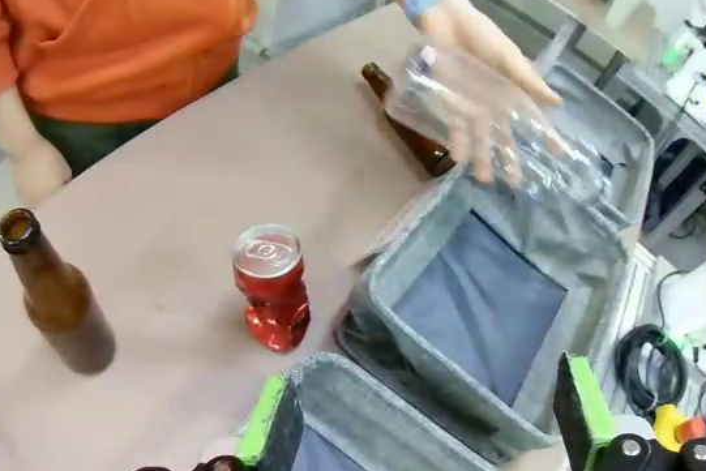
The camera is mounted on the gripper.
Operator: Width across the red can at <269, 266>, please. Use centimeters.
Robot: approximately 4.7 centimeters
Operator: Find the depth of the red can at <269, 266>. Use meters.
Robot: approximately 0.333 meters
